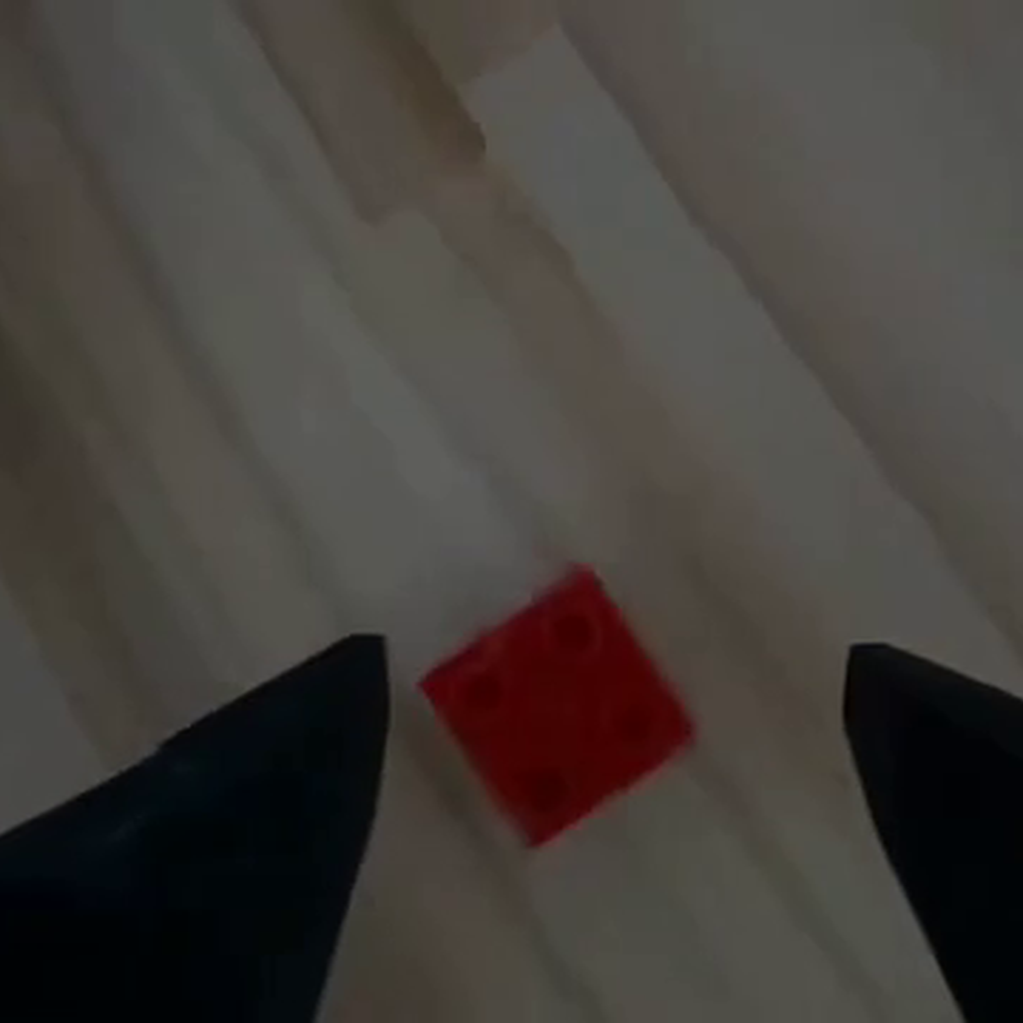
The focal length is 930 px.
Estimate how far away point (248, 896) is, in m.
0.072
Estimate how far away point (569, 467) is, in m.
0.160
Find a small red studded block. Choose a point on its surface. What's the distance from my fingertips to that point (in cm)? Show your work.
Where the fingertips would meet: pixel (628, 672), depth: about 10.9 cm
Small red studded block: pixel (552, 703), depth: about 14.4 cm
Forward = object depth - fingertip depth = 14.4 - 10.9 = 3.5 cm
Right of the fingertips: about -0.8 cm
Down from the fingertips: about 1.1 cm
Distance = sqrt(forward^2 + right^2 + down^2) = sqrt(3.5^2 + (-0.8)^2 + 1.1^2) = 3.8 cm
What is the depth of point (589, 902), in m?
0.155
